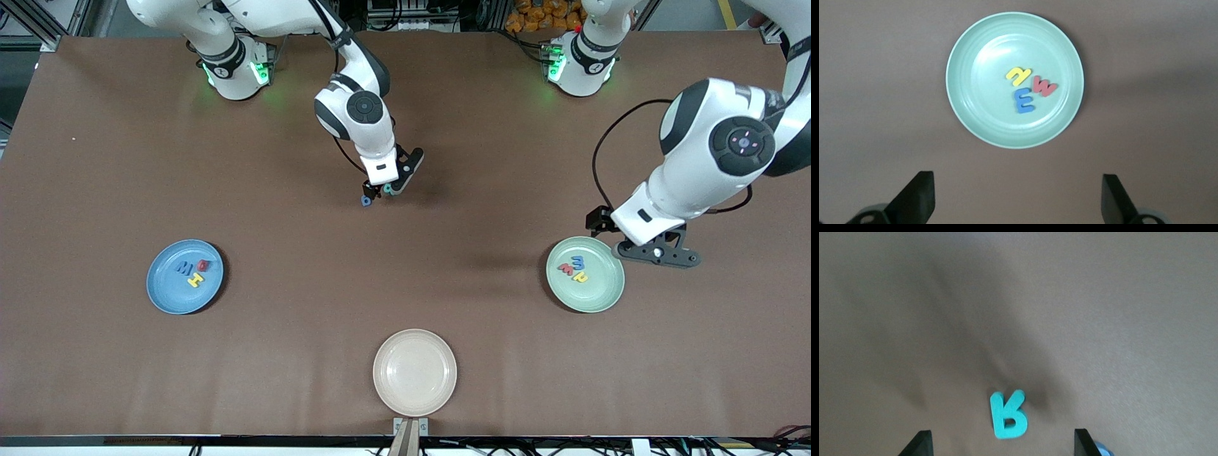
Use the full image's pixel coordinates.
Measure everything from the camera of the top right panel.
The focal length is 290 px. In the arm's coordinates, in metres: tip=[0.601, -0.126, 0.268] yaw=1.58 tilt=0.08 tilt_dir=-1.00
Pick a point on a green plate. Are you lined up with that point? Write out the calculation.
Green plate: at (968, 48)
Going straight down, the gripper lands at: (1042, 97)
Gap right in the image ≈ -0.108 m
Gap up in the image ≈ 0.077 m
Image right, in the arm's axes = (cos(yaw), sin(yaw)) = (cos(1.58), sin(1.58)) = (-0.009, 1.000)
Image up, in the arm's axes = (-sin(yaw), cos(yaw)) = (-1.000, -0.009)
Move = gap right * image right + gap up * image up = -0.108 * (-0.009, 1.000) + 0.077 * (-1.000, -0.009) = (-0.076, -0.109) m
Goal = tip + move = (0.601, -0.126) + (-0.076, -0.109) = (0.525, -0.235) m
Distance to move = sqrt((-0.076)^2 + (-0.109)^2) = 0.133 m
Lined up (within 0.02 m)? 0.133 >= 0.02, so no
